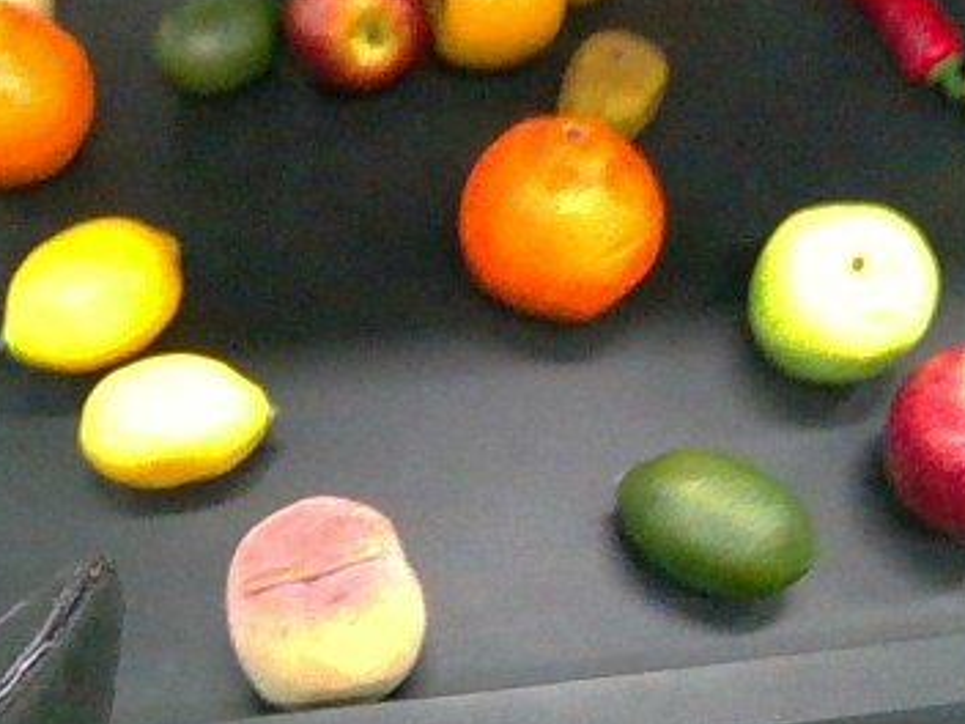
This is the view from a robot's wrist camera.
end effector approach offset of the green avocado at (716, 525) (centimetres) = 25
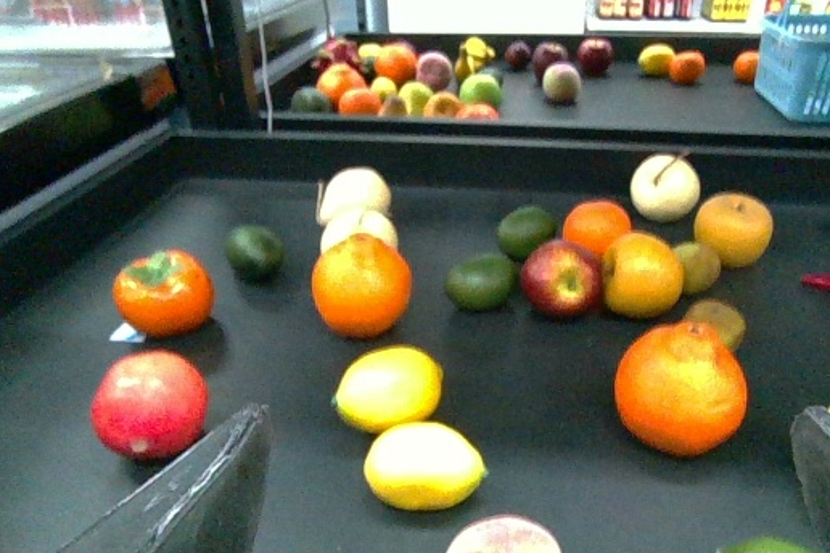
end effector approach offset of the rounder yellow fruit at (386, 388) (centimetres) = 33
